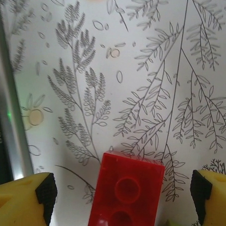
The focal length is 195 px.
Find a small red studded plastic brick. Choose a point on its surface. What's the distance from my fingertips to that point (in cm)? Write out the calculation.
Where the fingertips would meet: pixel (123, 180), depth ≈ 9.3 cm
Small red studded plastic brick: pixel (127, 193), depth ≈ 9.8 cm
Ahead = object depth - fingertip depth = 9.8 - 9.3 = 0.5 cm
Right of the fingertips ≈ 0.2 cm
Down from the fingertips ≈ 0.8 cm
Straight-line distance = √(ahead² + right² + down²) = √(0.5² + 0.2² + 0.8²) = 1.0 cm
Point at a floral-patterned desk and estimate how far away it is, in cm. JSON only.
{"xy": [159, 86], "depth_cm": 12.4}
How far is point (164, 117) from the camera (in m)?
0.121
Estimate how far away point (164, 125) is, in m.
0.121
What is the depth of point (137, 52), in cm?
12.8
